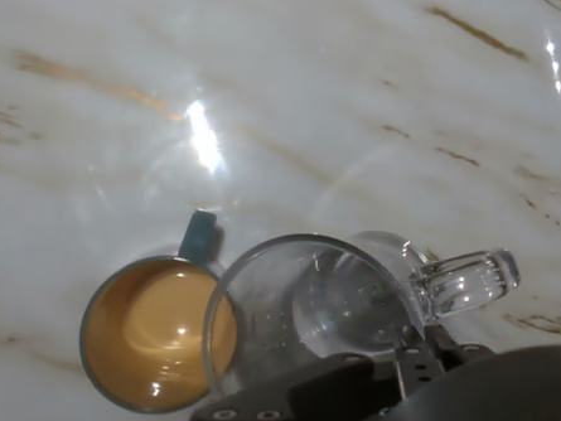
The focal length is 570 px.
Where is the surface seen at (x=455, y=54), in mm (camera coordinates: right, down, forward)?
(137, -122, 436)

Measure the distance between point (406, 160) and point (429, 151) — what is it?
0.020 meters

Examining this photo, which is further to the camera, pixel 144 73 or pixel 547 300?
pixel 547 300

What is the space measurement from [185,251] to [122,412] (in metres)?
0.157

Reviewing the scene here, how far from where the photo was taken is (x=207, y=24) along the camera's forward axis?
41.9 centimetres

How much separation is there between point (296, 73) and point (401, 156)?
101mm

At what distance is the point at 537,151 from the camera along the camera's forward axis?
0.442m

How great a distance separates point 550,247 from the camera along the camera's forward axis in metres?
0.443

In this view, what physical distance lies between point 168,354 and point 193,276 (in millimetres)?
57

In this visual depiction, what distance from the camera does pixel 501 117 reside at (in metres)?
0.439

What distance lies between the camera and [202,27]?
41.9 centimetres

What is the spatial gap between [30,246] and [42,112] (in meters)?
0.092

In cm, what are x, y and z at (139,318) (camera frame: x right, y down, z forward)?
(-9.8, 7.5, 40.9)

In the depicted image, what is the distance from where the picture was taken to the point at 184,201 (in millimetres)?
417

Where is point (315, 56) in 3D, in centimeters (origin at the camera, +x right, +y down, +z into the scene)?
(2.7, -11.6, 42.6)

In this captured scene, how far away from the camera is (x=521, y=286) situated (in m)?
0.441

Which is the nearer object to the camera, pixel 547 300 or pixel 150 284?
pixel 150 284

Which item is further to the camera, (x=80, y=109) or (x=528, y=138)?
(x=528, y=138)

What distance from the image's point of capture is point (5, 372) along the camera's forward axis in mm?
404

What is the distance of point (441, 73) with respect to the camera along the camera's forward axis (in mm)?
435

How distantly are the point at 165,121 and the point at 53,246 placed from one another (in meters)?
0.115
